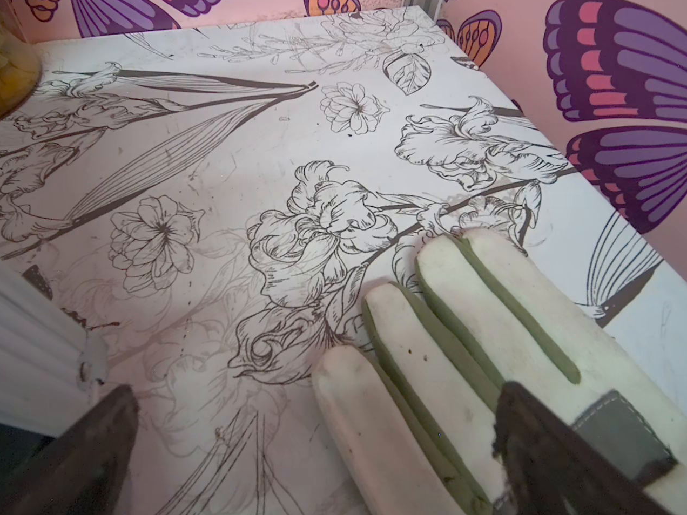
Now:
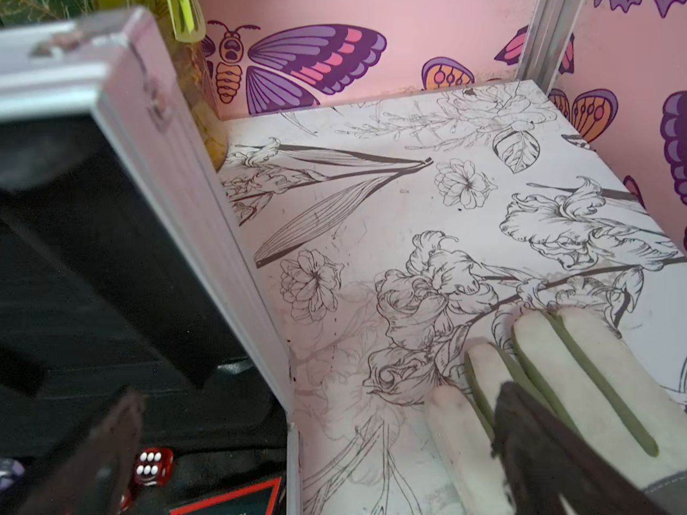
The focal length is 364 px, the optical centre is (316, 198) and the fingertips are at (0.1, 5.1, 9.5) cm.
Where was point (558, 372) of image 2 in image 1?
[471, 305]
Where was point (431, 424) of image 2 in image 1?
[321, 402]
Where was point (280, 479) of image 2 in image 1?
out of view
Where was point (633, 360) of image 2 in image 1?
[544, 278]
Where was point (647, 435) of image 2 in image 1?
[569, 361]
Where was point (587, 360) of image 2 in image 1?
[500, 286]
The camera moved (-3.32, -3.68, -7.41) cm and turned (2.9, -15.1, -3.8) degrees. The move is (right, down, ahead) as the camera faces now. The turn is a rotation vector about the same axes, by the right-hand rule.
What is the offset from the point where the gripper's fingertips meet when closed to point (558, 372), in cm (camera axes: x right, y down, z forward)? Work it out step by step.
Match in image 1: (471, 305)
Lens distortion: small
Without the rotation = (471, 305) rotated by (-2.9, 15.1, 3.8) degrees = (596, 361)
Disparity in x = 596 - 558 = 38 px
Pixels from centre = 596 - 316 = 280 px
Depth = (focal length * move right - pixels from centre * move ahead) / disparity = (364 * (-3.32) - 280 * (-7.41)) / 38 = (-1208.48 - (-2074.8)) / 38 = 866.32 / 38 = 22.8 cm
Right of the camera: about 15.2 cm
Down from the camera: about 10.2 cm
From the fingertips = (right, down, depth) - fingertips = (15.2, 10.2, 22.8) - (0.1, 5.1, 9.5) = (15.1, 5.1, 13.3) cm
Between the fingers? no
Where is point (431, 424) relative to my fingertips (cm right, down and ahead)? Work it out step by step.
Match in image 1: (321, 402)
Lens distortion: small
Without the rotation = (321, 402) rotated by (-2.9, 15.1, 3.8) degrees = (406, 438)
Disparity in x = 406 - 431 = -25 px
Pixels from centre = 406 - 316 = 90 px
Depth = (focal length * move right - pixels from centre * move ahead) / disparity = (364 * (-3.32) - 90 * (-7.41)) / (-25) = (-1208.48 - (-666.9)) / (-25) = -541.58 / (-25) = 21.7 cm
Right of the camera: about 6.9 cm
Down from the camera: about 12.6 cm
From the fingertips = (right, down, depth) - fingertips = (6.9, 12.6, 21.7) - (0.1, 5.1, 9.5) = (6.8, 7.5, 12.2) cm
Between the fingers? no
